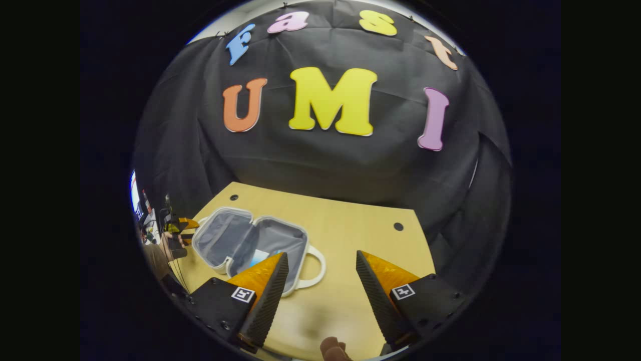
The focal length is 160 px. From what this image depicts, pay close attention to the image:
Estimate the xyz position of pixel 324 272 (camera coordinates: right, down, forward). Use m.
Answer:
(0.014, 0.266, 0.453)

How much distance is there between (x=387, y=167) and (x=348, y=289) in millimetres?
573

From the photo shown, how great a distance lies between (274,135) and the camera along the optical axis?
675 mm

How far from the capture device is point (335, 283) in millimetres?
439

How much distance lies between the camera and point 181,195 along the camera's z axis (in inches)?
27.64

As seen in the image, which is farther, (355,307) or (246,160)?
(246,160)

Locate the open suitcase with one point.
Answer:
(250, 245)

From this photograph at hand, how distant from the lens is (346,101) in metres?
0.55

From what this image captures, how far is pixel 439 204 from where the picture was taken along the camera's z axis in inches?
28.93

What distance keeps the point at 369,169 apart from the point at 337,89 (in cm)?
41.2

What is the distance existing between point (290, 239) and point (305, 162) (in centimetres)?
40.1

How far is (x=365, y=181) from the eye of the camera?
74.6 cm

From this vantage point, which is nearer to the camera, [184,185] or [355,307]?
[355,307]

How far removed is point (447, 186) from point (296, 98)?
0.86 m

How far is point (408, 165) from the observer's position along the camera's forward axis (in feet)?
2.13

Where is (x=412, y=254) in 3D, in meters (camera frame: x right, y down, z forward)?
(0.357, 0.255, 0.520)

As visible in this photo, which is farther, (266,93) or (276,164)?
(276,164)

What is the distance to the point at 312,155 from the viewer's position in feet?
2.33
